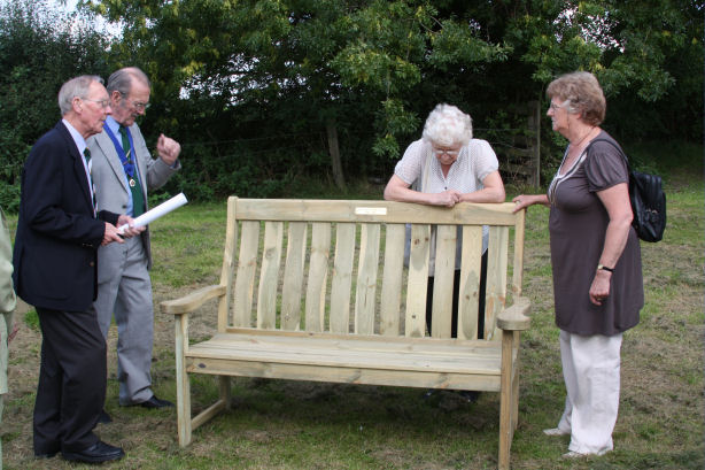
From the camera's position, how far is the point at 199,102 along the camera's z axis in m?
13.7

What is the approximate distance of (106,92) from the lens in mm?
3508

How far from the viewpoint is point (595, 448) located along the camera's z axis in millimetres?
3588

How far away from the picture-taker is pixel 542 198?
398 centimetres

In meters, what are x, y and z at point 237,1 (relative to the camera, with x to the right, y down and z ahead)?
(-1.77, -3.57, 10.96)

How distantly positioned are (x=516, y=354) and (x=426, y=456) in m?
0.70

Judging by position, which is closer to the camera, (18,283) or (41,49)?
(18,283)

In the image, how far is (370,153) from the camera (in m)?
13.9

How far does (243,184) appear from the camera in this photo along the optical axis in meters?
13.2

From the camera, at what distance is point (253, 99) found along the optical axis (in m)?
14.0

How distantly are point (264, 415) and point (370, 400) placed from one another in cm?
68

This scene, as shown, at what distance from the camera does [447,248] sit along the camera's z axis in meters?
4.05

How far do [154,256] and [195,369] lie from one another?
189 inches

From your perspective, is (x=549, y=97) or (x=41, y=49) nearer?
(x=549, y=97)

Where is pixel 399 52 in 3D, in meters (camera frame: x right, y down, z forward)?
(0.71, -2.80, 10.98)

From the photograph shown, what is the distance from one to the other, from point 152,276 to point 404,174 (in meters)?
4.16

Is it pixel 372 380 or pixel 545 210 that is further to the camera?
pixel 545 210

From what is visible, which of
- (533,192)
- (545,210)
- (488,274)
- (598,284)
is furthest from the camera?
(533,192)

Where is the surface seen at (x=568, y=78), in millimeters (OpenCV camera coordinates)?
(1041, -751, 3445)

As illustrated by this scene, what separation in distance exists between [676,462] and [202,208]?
972 cm

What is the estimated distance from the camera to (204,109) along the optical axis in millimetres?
13625

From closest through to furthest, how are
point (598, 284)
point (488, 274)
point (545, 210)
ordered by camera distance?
point (598, 284)
point (488, 274)
point (545, 210)

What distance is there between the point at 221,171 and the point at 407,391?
9432 millimetres
